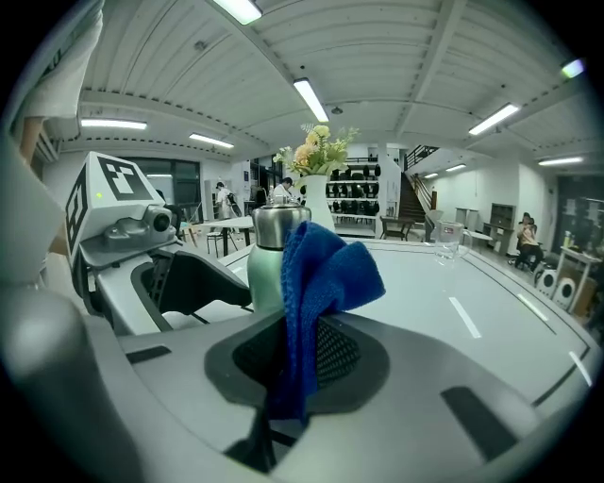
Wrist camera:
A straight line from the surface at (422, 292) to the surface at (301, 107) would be 327.9 cm long.
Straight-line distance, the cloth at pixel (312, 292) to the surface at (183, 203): 514.7 cm.
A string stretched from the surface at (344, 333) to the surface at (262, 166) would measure 512.9 cm.
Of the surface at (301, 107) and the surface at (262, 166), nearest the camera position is the surface at (301, 107).
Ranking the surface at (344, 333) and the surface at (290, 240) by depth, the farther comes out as the surface at (290, 240).
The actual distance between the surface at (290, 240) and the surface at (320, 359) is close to 8.8 cm.
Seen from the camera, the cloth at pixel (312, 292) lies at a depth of 9.0 cm.
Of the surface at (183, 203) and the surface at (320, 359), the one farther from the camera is the surface at (183, 203).
